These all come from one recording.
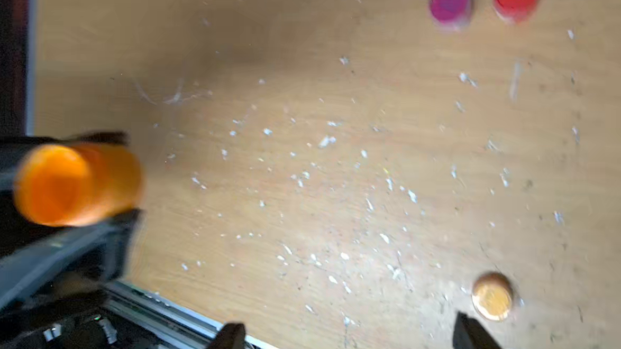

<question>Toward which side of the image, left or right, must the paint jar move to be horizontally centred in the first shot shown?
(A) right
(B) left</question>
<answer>A</answer>
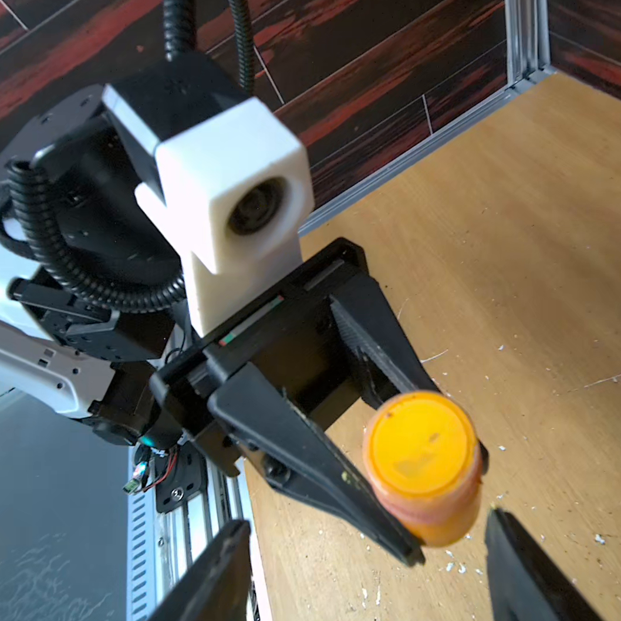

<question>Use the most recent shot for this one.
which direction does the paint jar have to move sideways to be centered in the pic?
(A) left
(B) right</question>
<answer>A</answer>
